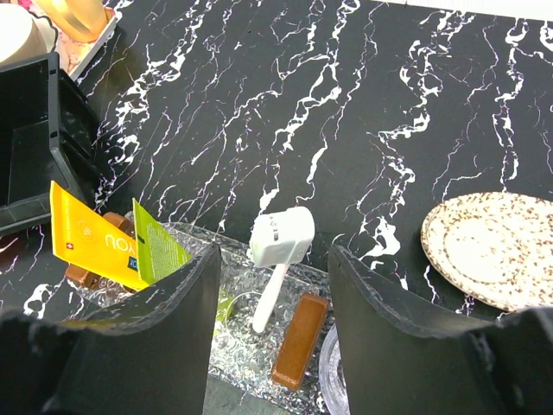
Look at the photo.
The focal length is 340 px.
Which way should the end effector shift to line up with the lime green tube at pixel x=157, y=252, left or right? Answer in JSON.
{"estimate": "left"}
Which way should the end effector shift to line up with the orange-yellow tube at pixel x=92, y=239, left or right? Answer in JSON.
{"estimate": "left"}
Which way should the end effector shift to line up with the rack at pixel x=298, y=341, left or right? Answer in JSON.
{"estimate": "right"}
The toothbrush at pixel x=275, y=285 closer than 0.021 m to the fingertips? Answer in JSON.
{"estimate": false}
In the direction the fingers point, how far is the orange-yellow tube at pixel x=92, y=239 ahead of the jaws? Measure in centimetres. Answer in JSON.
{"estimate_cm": 3.2}
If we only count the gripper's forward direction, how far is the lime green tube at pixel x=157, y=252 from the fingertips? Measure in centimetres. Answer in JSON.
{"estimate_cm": 1.6}
